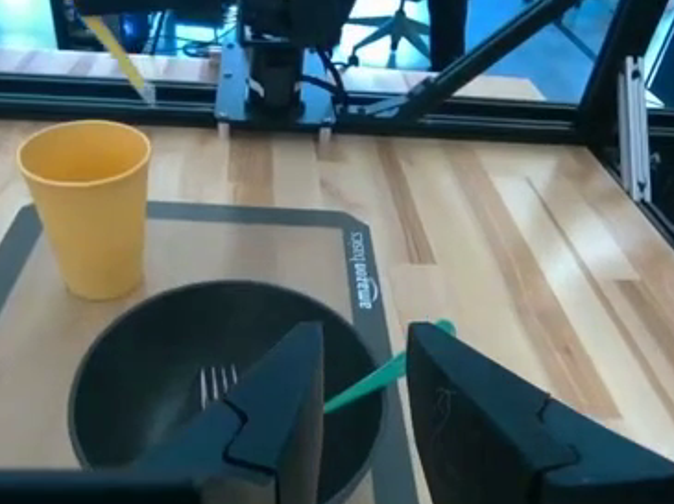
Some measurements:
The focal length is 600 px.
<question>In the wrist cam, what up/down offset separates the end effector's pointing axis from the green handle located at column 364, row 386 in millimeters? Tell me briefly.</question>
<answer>Looks like 111 millimetres down.</answer>
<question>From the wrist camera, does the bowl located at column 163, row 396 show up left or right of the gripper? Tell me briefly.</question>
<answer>Looks like left.</answer>
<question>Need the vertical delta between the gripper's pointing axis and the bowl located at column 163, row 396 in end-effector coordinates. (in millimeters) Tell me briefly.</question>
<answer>The bowl located at column 163, row 396 is 141 millimetres down.</answer>
